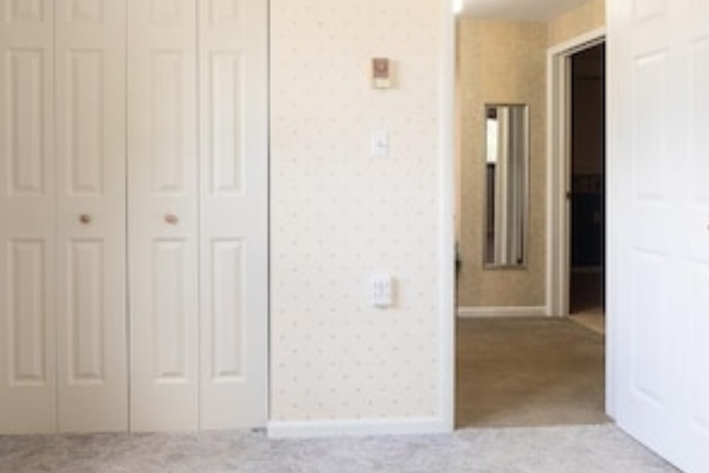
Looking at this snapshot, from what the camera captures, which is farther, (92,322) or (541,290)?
(541,290)

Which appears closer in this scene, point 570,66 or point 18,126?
point 18,126

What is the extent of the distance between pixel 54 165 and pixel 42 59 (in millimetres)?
462

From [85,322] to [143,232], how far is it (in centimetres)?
46

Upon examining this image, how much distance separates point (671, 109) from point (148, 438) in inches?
100

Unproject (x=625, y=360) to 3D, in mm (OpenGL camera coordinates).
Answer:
(1175, -523, -2840)

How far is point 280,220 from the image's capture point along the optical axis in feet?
8.56

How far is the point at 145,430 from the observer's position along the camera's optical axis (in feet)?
8.65

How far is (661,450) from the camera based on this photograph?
262cm

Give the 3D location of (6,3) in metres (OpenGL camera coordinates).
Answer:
(-1.51, 1.00, -2.29)

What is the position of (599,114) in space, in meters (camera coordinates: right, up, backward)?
(2.59, 1.36, -6.56)

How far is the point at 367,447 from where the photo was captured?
2.63 m

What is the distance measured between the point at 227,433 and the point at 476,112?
3324 millimetres

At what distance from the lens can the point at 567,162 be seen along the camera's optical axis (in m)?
4.94

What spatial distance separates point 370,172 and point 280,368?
3.13 ft

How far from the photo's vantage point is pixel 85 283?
252 cm

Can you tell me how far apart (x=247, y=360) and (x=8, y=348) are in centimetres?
104

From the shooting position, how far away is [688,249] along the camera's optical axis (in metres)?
2.39

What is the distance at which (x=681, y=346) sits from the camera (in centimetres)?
247

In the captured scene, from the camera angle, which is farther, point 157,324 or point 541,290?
point 541,290

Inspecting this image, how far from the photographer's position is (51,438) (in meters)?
2.55
